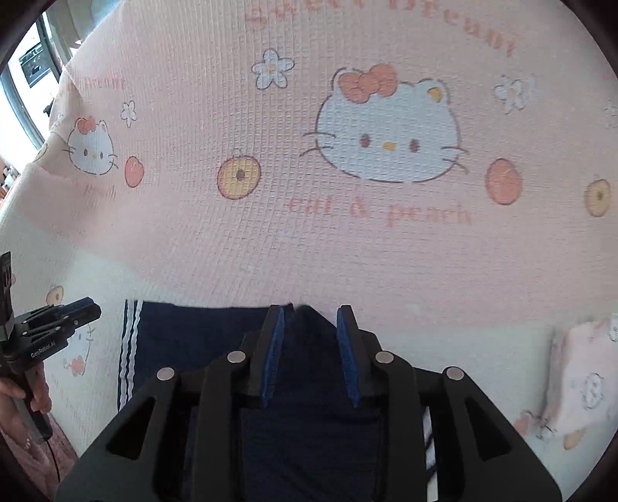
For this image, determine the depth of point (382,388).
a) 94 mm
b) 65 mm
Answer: b
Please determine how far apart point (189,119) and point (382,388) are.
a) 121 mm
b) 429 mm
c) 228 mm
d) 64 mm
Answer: b
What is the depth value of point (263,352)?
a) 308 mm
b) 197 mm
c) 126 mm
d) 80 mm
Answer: d
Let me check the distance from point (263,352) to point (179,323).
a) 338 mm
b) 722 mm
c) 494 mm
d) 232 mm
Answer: d
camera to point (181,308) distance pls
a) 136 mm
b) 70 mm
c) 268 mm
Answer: c
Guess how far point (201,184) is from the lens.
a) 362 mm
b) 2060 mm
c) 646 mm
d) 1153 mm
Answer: a
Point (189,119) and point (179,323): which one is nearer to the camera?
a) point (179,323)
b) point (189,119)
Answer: a
